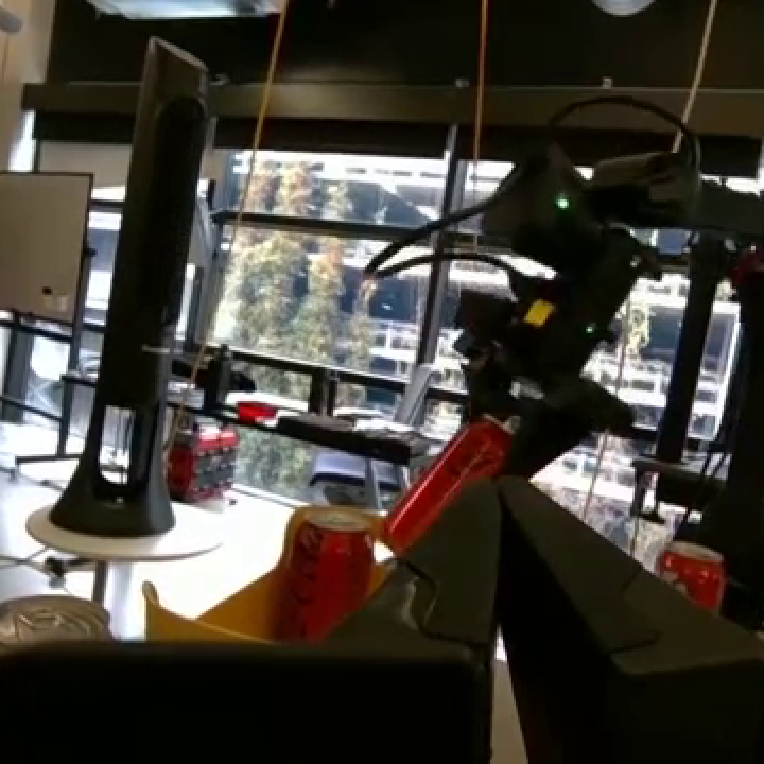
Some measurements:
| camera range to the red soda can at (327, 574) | 52.0 centimetres |
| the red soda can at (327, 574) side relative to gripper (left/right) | left |
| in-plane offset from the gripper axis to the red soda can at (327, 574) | left by 7.8 centimetres / down by 25.4 centimetres |
